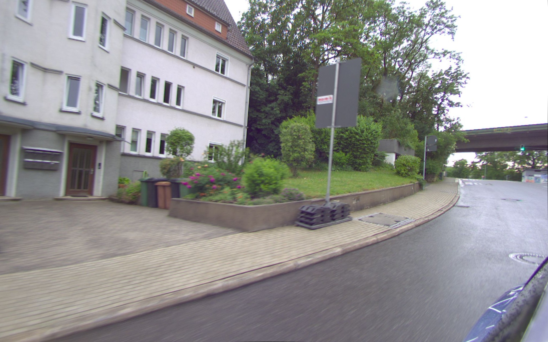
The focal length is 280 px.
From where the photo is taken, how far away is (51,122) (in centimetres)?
1158

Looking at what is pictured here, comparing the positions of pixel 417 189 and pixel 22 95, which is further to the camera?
pixel 417 189

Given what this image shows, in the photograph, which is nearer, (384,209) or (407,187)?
(384,209)

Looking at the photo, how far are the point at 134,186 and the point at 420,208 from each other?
35.2ft

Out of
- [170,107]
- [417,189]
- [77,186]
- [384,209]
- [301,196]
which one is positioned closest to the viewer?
[301,196]

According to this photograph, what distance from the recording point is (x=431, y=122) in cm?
3716

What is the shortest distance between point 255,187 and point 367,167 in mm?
11600

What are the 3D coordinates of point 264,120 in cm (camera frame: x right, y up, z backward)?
(-42, 350, -2158)

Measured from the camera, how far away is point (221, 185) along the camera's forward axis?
8.03 m

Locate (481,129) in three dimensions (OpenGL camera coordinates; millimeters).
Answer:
(38946, 6836, -52312)

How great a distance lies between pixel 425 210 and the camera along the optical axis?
965 cm

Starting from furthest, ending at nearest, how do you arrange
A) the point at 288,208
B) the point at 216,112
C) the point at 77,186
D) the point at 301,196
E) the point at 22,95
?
the point at 216,112 → the point at 77,186 → the point at 22,95 → the point at 301,196 → the point at 288,208

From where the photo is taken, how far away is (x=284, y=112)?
22.8 metres

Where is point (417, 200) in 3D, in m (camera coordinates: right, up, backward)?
(6.19, -1.31, -11.94)

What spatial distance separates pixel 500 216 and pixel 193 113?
51.4 feet

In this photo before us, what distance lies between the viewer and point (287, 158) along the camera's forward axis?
1286 cm

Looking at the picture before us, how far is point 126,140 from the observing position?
12172 millimetres

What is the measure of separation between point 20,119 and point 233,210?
8.71m

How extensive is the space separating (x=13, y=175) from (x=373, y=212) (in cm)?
1267

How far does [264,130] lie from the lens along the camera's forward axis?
890 inches

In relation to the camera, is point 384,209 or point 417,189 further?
point 417,189

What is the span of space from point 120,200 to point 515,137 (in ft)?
205

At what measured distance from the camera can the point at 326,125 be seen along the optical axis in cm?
742
